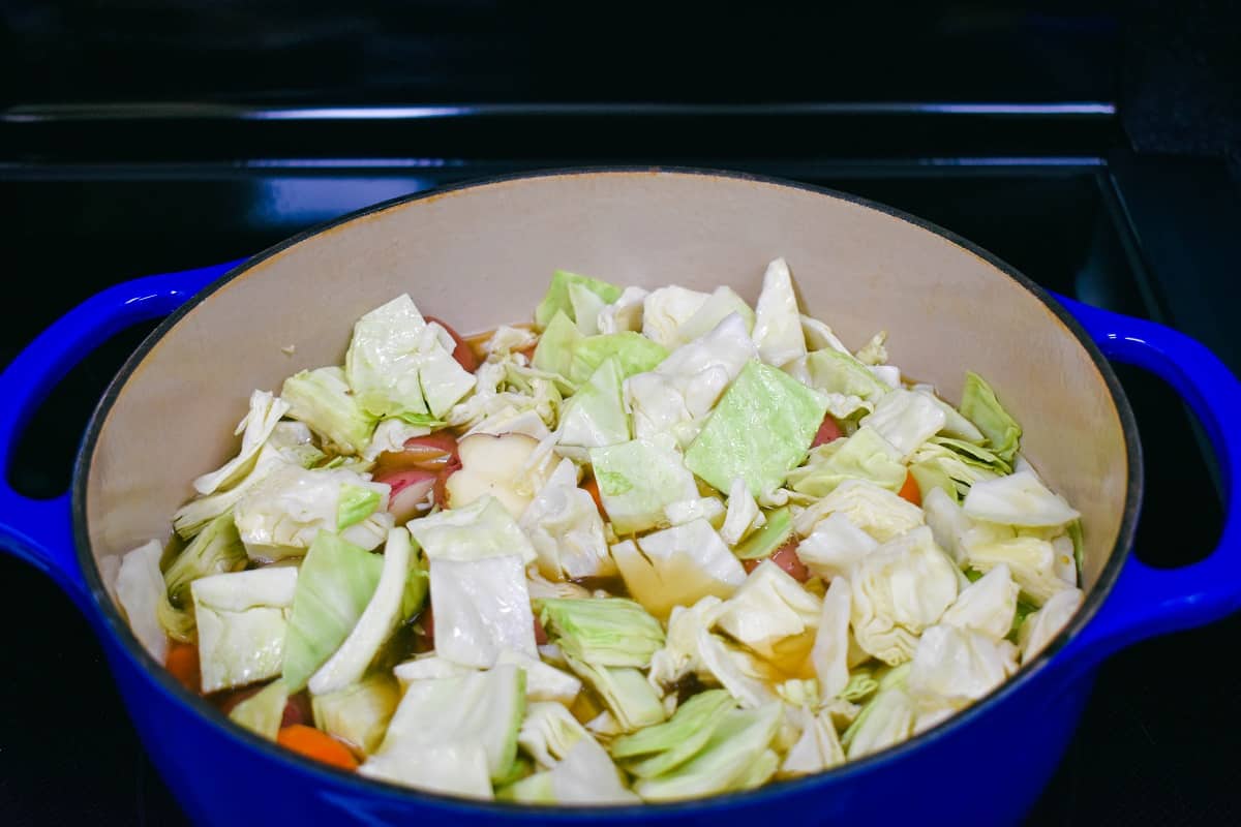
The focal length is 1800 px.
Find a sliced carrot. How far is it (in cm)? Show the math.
Pixel: (316, 745)
Edge pixels: (279, 732), (356, 763)
Span in pixels = √((356 - 279)² + (763 - 732)²) = 83 px
Actual span ≈ 2.1 cm
Distance = focal length × actual span / span in pixels = 1800 × 2.1 / 83 = 45.5 cm
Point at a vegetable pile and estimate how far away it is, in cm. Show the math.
Pixel: (607, 549)
Edge pixels: (123, 572), (1076, 527)
Span in pixels = √((1076 - 123)² + (572 - 527)²) = 954 px
Actual span ≈ 26.5 cm
Distance = focal length × actual span / span in pixels = 1800 × 26.5 / 954 = 50.0 cm
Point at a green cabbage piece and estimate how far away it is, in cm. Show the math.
Pixel: (370, 620)
Edge pixels: (333, 691), (409, 532)
Span in pixels = √((409 - 333)² + (691 - 532)²) = 176 px
Actual span ≈ 4.7 cm
Distance = focal length × actual span / span in pixels = 1800 × 4.7 / 176 = 48.1 cm
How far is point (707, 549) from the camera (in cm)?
50.1
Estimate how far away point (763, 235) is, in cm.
57.4
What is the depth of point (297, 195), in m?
0.681
